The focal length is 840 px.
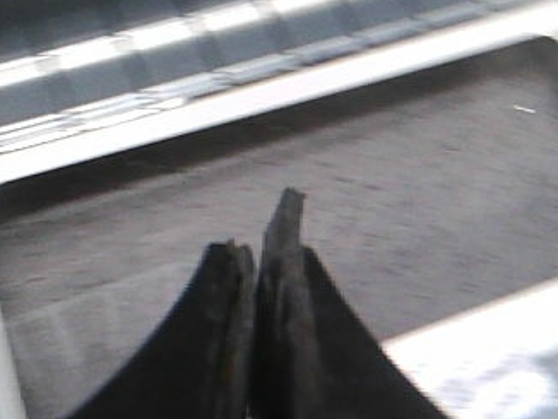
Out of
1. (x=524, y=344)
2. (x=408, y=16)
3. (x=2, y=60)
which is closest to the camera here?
(x=524, y=344)

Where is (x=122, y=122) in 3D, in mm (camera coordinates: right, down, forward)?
(-52, -29, 276)

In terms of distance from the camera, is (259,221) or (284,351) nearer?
(284,351)

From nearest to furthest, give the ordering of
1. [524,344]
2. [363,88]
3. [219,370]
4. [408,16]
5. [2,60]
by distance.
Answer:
[219,370] < [524,344] < [2,60] < [408,16] < [363,88]

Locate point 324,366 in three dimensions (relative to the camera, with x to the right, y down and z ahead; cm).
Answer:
(0.5, 1.6, 8.6)

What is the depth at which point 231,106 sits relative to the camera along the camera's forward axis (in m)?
0.284

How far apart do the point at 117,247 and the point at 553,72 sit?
7.15 inches

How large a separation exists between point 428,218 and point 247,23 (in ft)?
0.320

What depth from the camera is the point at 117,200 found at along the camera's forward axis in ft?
1.002

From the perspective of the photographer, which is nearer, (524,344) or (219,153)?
(524,344)

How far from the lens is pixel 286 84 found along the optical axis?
291mm

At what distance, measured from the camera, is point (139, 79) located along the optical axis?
283mm

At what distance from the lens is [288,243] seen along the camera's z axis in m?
0.119

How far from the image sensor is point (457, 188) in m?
0.317

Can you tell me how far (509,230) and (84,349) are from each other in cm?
15.4

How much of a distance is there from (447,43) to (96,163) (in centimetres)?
13.8

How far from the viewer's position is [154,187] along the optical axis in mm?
309

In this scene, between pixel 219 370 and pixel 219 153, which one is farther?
pixel 219 153

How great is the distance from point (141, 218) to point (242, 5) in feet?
0.285

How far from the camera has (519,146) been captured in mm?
329

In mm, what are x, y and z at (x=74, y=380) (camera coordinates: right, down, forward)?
(-64, 53, 271)

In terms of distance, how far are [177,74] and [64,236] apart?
0.070m

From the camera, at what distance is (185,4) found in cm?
30.6
